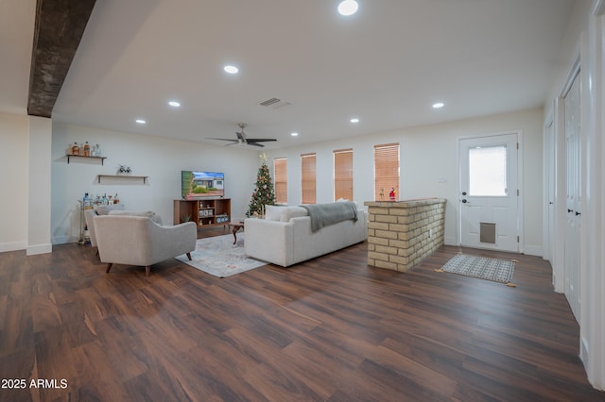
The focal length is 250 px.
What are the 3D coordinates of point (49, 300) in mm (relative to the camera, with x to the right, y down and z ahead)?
(-2582, 1018, 2574)

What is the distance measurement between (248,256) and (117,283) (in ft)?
5.76

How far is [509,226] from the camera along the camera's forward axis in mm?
4648

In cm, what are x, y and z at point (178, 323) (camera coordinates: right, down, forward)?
(-106, 104, 215)

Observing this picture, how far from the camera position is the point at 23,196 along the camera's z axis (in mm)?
4934

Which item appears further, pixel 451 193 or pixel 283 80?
pixel 451 193

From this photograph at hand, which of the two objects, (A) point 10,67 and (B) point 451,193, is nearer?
(A) point 10,67

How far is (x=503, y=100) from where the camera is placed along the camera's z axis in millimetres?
4008

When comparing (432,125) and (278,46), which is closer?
(278,46)

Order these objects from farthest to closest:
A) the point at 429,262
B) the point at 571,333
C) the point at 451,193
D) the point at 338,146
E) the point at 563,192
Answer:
the point at 338,146 → the point at 451,193 → the point at 429,262 → the point at 563,192 → the point at 571,333

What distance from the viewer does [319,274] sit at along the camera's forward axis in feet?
11.2

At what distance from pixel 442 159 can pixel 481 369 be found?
4556 mm

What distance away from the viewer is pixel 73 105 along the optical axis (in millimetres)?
4246

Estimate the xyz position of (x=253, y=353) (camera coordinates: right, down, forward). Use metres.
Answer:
(-0.34, 1.05, 1.74)

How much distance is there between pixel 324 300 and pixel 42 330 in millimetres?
2388

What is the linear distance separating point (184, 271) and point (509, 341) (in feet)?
11.8

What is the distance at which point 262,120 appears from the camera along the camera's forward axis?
5113mm

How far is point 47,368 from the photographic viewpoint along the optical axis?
159 centimetres

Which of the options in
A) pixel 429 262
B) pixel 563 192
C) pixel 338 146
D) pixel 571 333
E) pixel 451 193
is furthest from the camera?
pixel 338 146

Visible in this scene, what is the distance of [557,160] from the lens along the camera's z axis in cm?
274

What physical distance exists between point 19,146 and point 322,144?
6534 millimetres

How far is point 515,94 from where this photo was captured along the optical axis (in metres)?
3.78

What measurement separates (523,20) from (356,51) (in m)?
1.40
